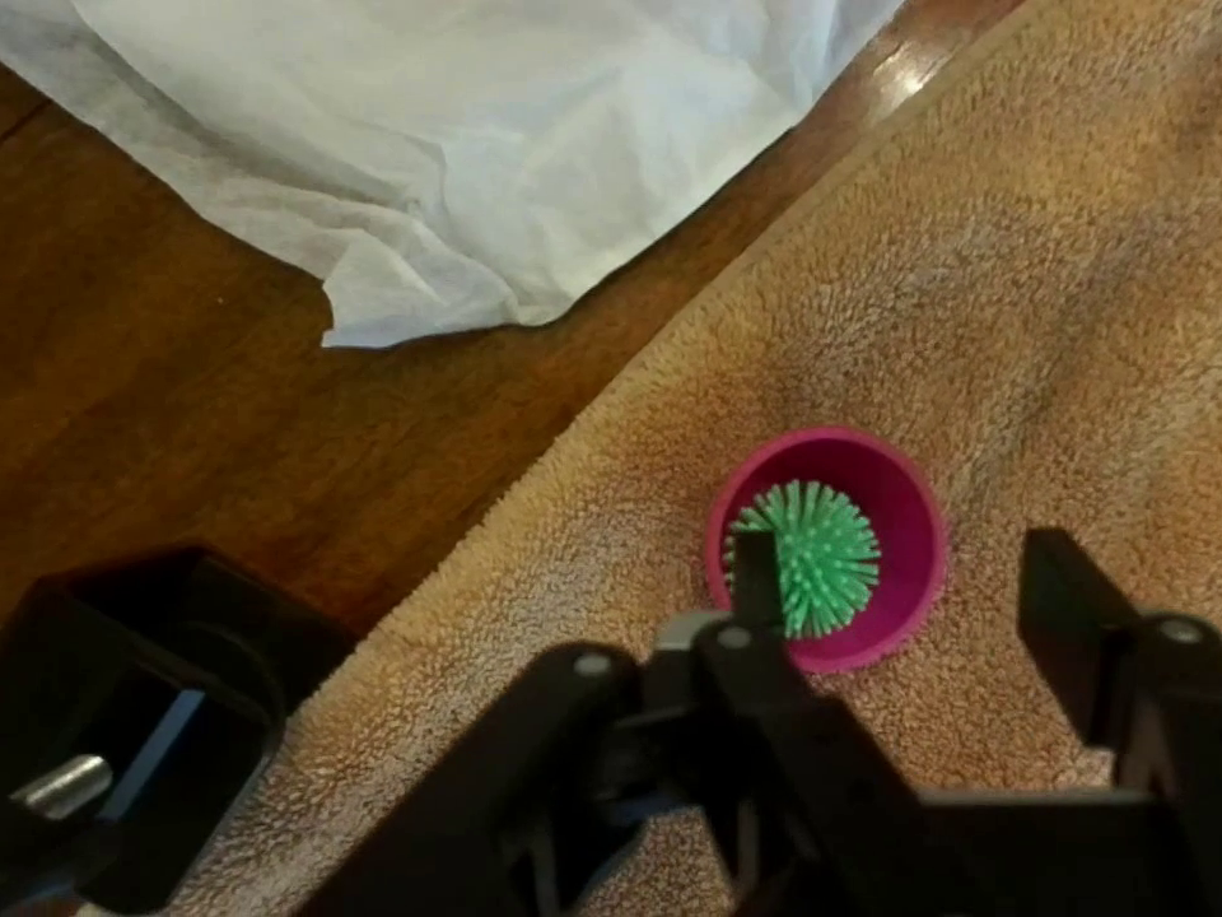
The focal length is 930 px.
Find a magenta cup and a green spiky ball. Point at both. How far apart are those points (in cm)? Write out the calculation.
Magenta cup: at (840, 456), depth ≈ 23.1 cm
Green spiky ball: at (829, 555), depth ≈ 23.7 cm
Gap in the image plane ≈ 2.5 cm
Depth gap = 23.7 − 23.1 = 0.6 cm
Distance = √(gap in the image plane² + depth gap²) = √(2.5² + 0.6²) = 2.6 cm
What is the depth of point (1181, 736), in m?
0.10
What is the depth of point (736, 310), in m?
0.25
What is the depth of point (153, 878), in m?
0.19
